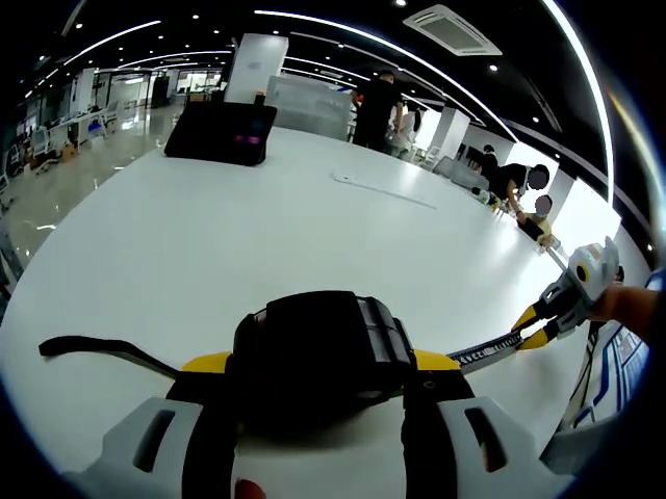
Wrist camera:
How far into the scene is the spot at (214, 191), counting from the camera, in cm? 28.9 cm.
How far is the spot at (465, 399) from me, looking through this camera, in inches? 2.2 in from the camera.
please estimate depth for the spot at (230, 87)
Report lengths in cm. 307.1 cm from the camera.
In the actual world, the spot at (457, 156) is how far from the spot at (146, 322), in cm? Best guess: 693.3 cm.
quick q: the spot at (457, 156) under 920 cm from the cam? Yep
